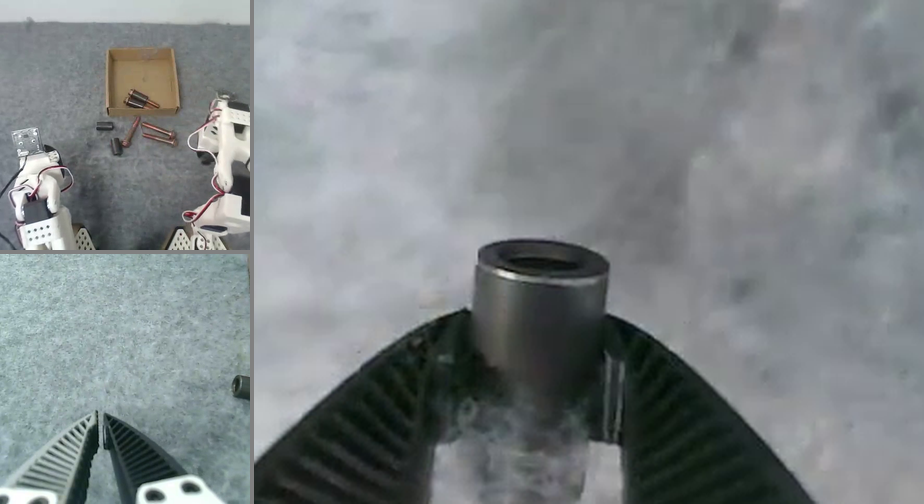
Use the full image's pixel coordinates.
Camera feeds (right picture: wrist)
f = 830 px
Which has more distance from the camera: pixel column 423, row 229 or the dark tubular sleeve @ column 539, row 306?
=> Pixel column 423, row 229 is more distant.
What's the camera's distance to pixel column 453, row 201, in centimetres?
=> The depth is 13.2 cm.
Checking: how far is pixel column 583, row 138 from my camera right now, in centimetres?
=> 12.4 cm from the camera.
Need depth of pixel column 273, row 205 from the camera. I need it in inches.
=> Around 5.3 in.
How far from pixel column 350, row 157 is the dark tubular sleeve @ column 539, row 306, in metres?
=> Looks like 0.041 m.
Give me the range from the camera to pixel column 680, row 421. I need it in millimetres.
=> Maybe 107 mm.
